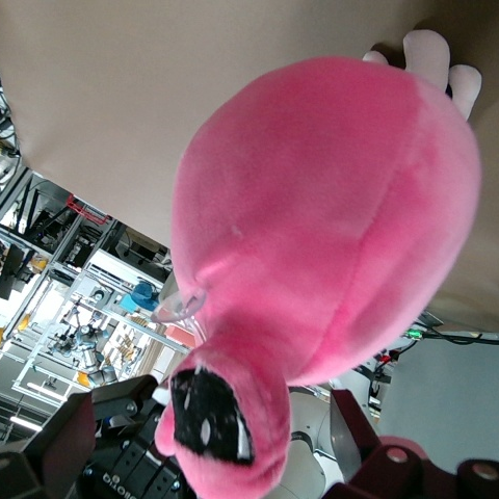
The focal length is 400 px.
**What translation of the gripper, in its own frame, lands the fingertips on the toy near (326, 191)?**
It's 5 centimeters right, 8 centimeters up and 2 centimeters forward.

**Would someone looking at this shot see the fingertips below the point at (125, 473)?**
No.

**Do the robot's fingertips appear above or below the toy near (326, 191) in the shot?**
The robot's fingertips appear below the toy near (326, 191) in the shot.

